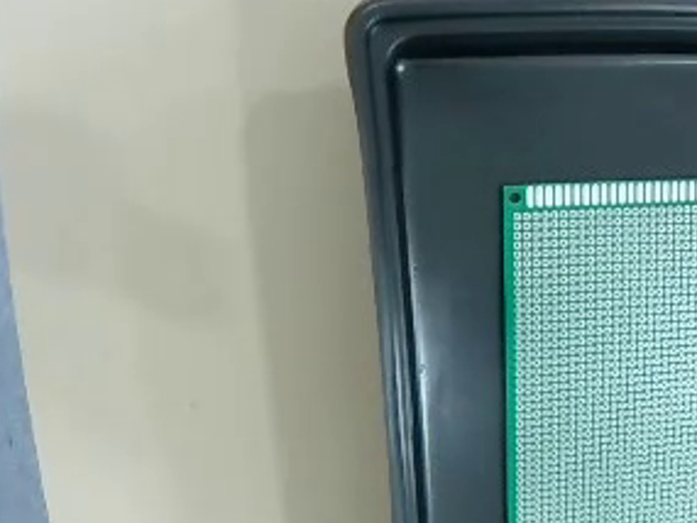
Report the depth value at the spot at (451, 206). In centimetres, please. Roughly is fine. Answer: 22
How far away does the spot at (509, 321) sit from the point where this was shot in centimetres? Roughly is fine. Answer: 23
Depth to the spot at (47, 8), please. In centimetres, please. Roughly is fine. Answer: 21
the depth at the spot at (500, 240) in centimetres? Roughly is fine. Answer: 22
